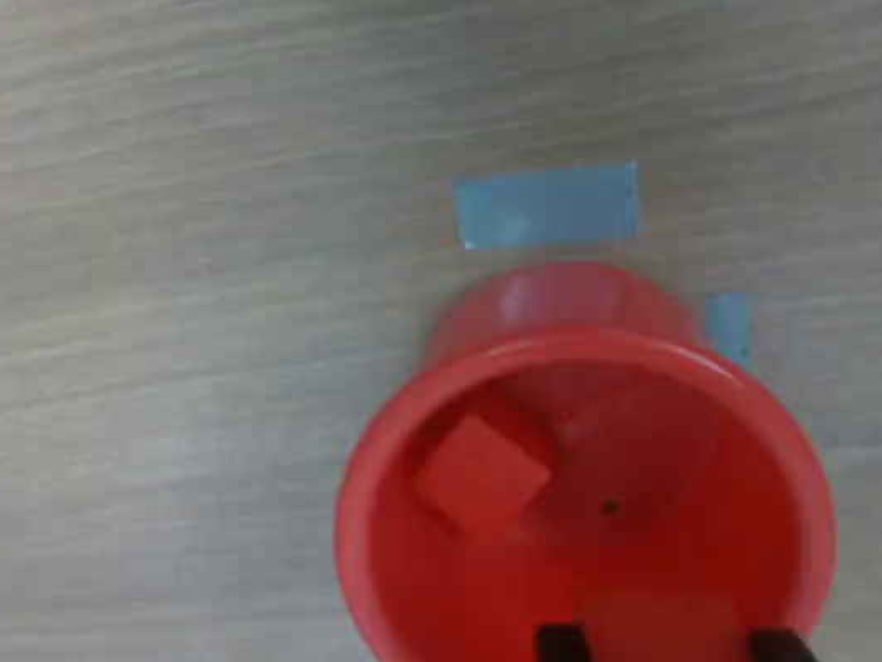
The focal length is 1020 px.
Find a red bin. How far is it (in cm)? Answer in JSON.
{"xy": [581, 381], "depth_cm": 25.8}
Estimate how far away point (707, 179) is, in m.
0.24
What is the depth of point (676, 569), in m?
0.25
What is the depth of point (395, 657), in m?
0.21
